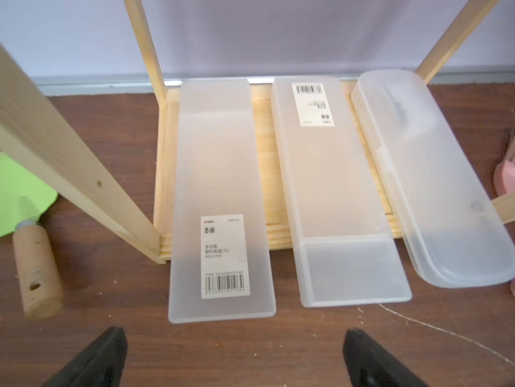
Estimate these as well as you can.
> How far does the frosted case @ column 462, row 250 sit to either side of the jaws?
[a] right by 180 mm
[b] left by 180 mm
a
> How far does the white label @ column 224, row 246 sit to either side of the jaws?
Left by 9 mm.
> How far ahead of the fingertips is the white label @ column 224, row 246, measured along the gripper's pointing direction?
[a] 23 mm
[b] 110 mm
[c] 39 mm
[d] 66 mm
d
